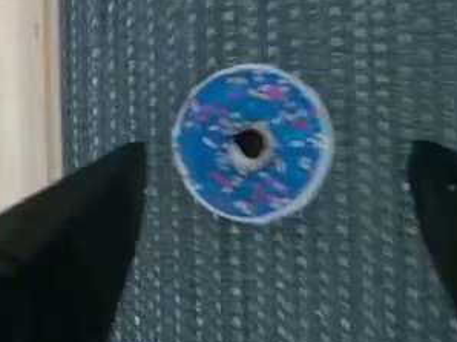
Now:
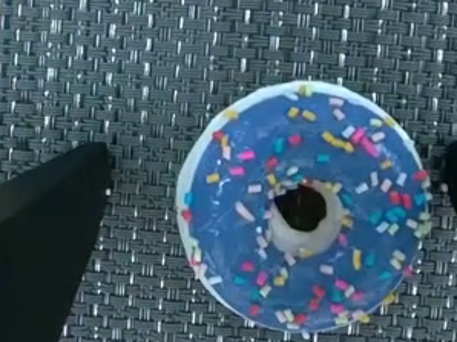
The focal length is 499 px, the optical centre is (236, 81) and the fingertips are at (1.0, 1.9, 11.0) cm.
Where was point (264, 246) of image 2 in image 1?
[224, 163]
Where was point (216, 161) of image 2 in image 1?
[190, 113]
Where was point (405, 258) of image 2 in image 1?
[311, 162]
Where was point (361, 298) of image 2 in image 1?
[286, 189]
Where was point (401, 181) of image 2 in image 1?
[302, 114]
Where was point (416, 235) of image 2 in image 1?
[314, 147]
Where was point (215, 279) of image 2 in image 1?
[196, 186]
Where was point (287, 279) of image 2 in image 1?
[241, 183]
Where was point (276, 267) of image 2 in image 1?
[234, 176]
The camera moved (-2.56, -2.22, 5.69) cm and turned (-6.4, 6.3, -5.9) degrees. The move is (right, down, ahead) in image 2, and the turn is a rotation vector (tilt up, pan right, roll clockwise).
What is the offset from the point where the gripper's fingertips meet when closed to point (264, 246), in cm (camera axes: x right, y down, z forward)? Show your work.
In image 1: (224, 163)
Lens distortion: small
With the camera's turn undone = (224, 163) rotated by (6.4, -6.3, 5.9) degrees = (164, 103)
Shift in y = 103 − 246 = -143 px
Pixels from centre = 103 − 81 = 22 px
Depth = (focal length × move down − pixels from centre × move ahead) ÷ shift = (499 × (-2.22) − 22 × 5.69) ÷ (-143) = (-1107.78 − 125.18) ÷ (-143) = -1232.96 ÷ (-143) = 8.6 cm
Right of the camera = (x − centre x) × depth ÷ focal length = (264 − 236) × 8.6 ÷ 499 = 0.5 cm
Down from the camera = (y − centre y) × depth ÷ focal length = (246 − 81) × 8.6 ÷ 499 = 2.8 cm
From the fingertips = (right, down, depth) − fingertips = (0.5, 2.8, 8.6) − (1.0, 1.9, 11.0) = (-0.5, 0.9, -2.4) cm
Between the fingers? yes
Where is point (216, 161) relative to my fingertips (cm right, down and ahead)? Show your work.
In image 1: (190, 113)
Lens distortion: small
With the camera's turn undone = (190, 113) rotated by (6.4, -6.3, 5.9) degrees = (134, 49)
Shift in y = 49 − 161 = -112 px
Pixels from centre = 49 − 81 = -32 px
Depth = (focal length × move down − pixels from centre × move ahead) ÷ shift = (499 × (-2.22) − (-32) × 5.69) ÷ (-112) = (-1107.78 − (-182.08)) ÷ (-112) = -925.7 ÷ (-112) = 8.3 cm
Right of the camera = (x − centre x) × depth ÷ focal length = (216 − 236) × 8.3 ÷ 499 = -0.3 cm
Down from the camera = (y − centre y) × depth ÷ focal length = (161 − 81) × 8.3 ÷ 499 = 1.3 cm
From the fingertips = (right, down, depth) − fingertips = (-0.3, 1.3, 8.3) − (1.0, 1.9, 11.0) = (-1.3, -0.6, -2.7) cm
Between the fingers? maybe
